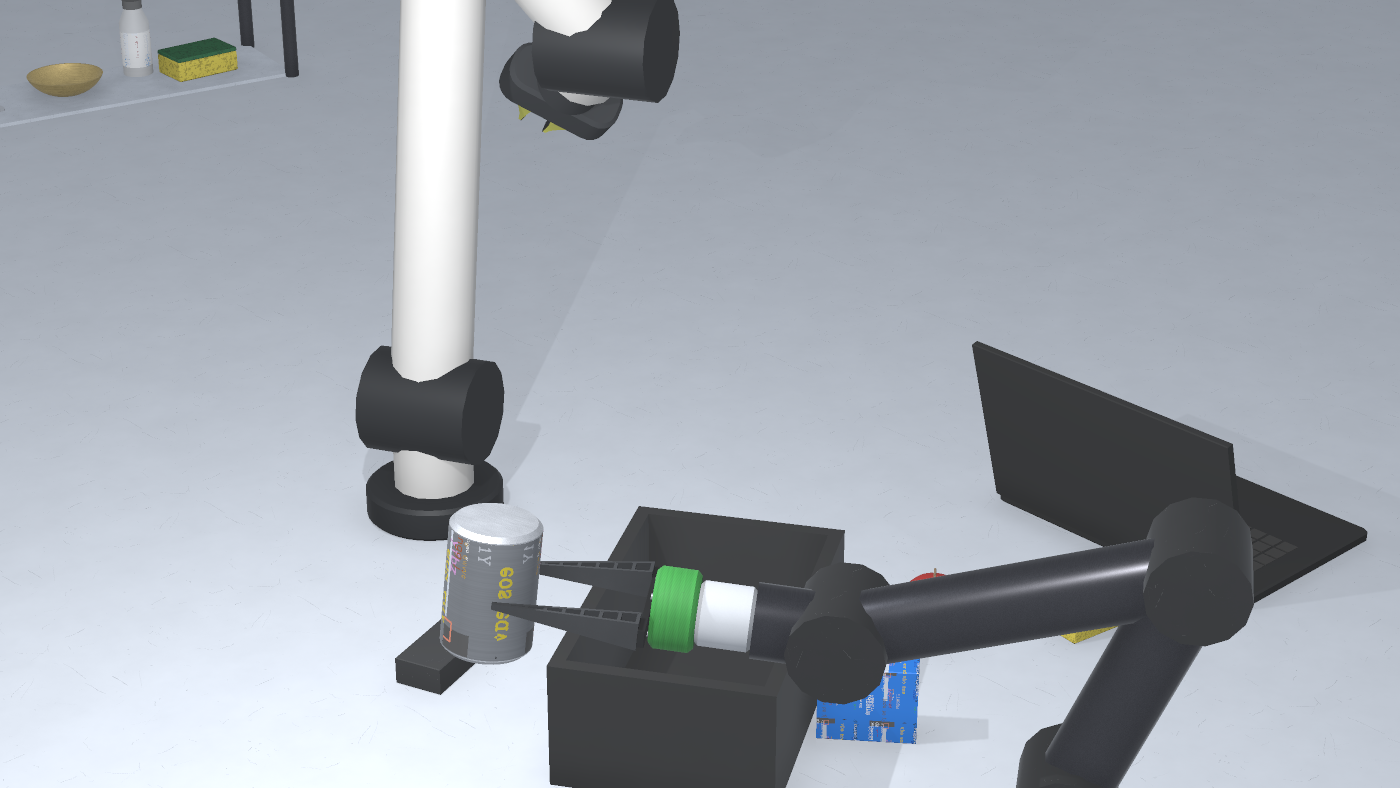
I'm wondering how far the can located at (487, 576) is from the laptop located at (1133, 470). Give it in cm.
79
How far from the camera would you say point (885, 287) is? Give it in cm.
317
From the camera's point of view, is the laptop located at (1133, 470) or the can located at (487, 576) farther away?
laptop
